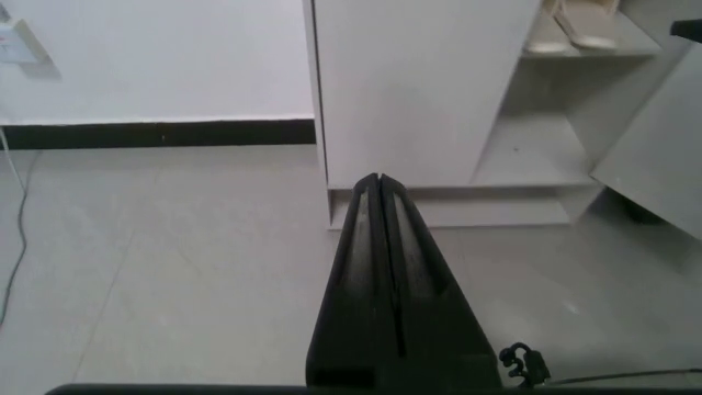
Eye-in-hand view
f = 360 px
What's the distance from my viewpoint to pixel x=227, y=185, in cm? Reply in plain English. Measured from the camera, pixel x=227, y=185 is 74.9 centimetres away.
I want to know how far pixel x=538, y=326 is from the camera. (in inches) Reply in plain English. The depth of pixel x=538, y=326 is 23.0 inches.
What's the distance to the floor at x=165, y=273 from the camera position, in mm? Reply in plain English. The estimated depth of the floor at x=165, y=273 from the camera is 637 millimetres.
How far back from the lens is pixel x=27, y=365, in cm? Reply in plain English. The distance between the lens and pixel x=27, y=365 is 55.1 centimetres.
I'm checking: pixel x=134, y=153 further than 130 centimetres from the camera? No
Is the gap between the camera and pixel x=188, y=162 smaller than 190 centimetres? Yes
